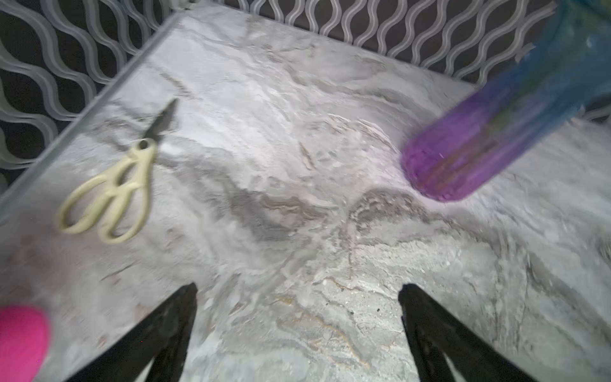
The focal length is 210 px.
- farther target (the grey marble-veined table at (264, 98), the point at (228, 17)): The point at (228, 17).
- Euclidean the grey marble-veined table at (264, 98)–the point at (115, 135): 8.3 inches.
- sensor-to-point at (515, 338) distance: 9.8 inches.
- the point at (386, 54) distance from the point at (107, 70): 21.8 inches.
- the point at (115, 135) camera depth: 11.1 inches.
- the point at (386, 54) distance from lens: 19.6 inches.
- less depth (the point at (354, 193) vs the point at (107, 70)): The point at (354, 193).
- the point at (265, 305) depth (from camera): 8.8 inches.
